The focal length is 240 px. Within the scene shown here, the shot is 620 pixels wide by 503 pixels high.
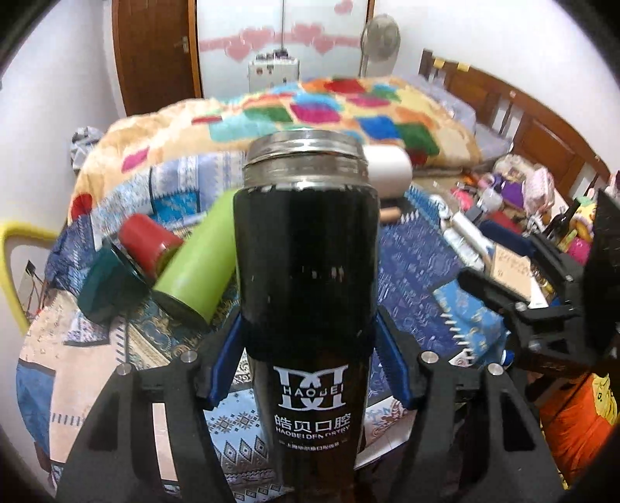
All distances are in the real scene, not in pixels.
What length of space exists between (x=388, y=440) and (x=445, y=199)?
739mm

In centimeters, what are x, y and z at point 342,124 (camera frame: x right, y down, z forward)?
(10.2, -40.3, 68.6)

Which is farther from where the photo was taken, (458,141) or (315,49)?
(315,49)

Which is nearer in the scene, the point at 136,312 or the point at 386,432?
the point at 386,432

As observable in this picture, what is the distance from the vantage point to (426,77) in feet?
3.882

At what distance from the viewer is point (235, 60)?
1411mm

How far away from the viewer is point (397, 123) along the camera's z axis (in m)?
0.734

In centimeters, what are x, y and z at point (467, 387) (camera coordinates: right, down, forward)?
(5.6, 5.0, 6.1)

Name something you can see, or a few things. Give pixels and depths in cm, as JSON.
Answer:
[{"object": "dark green cup", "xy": [109, 286], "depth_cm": 19.0}, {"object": "red cup", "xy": [147, 244], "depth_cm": 22.5}]

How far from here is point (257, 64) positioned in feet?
4.169

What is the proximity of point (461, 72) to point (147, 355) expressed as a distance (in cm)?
174.4

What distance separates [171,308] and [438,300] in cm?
29.3

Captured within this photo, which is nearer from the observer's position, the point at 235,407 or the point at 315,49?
the point at 235,407

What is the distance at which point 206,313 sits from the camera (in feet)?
0.650

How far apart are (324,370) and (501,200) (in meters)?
0.748

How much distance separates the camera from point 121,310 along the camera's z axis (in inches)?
8.57

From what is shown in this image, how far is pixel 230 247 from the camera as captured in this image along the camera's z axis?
0.242 meters

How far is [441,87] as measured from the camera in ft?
3.612
